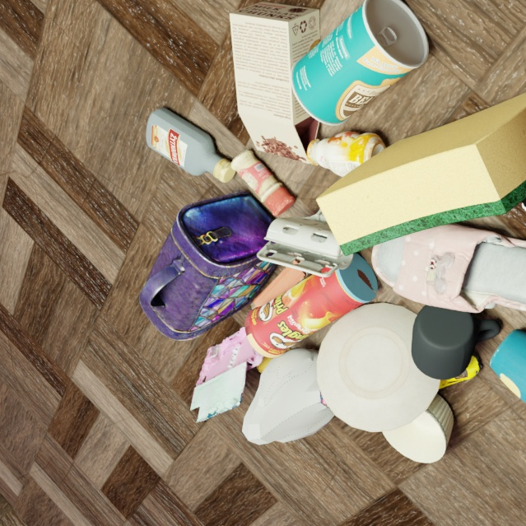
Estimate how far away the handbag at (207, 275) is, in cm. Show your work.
Edge pixels: (202, 200), (202, 334)
True size ≈ 20.7 cm
Size in pixels = 334 - 200 = 134 px
Focal length ≈ 760 px
Distance = focal length · true size / size in pixels = 760 · 20.7 / 134 = 117.4 cm
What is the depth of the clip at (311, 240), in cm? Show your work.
Edge pixels: (257, 254), (353, 255)
True size ≈ 13.5 cm
Size in pixels = √((353 - 257)² + (255 - 254)²) = 96 px
Distance = focal length · true size / size in pixels = 760 · 13.5 / 96 = 106.9 cm
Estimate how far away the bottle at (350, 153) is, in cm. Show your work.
Edge pixels: (311, 162), (384, 142)
True size ≈ 10.3 cm
Size in pixels = √((384 - 311)² + (162 - 142)²) = 76 px
Distance = focal length · true size / size in pixels = 760 · 10.3 / 76 = 103.0 cm
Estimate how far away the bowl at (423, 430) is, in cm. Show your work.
Edge pixels: (393, 447), (450, 407)
True size ≈ 10.9 cm
Size in pixels = √((450 - 393)² + (447 - 407)²) = 70 px
Distance = focal length · true size / size in pixels = 760 · 10.9 / 70 = 118.3 cm
